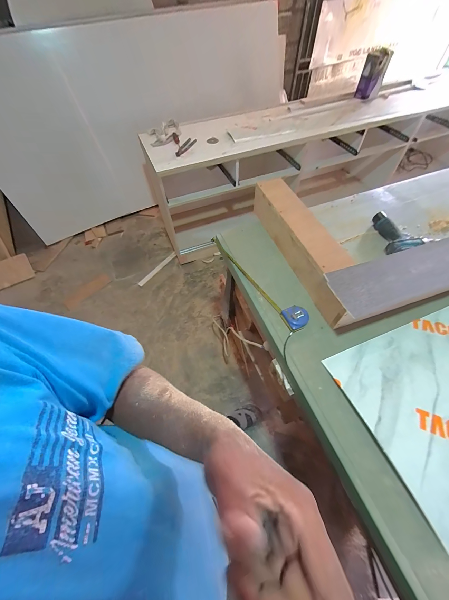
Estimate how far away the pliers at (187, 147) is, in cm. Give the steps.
Opposite edges: (176, 156), (195, 138)
True span across the view ≈ 16.6 cm
Span in pixels = sqrt((195 - 176)^2 + (156 - 138)^2) = 26 px
Focal length ≈ 240 px
Distance = focal length * true span / span in pixels = 240 * 16.6 / 26 = 153.2 cm
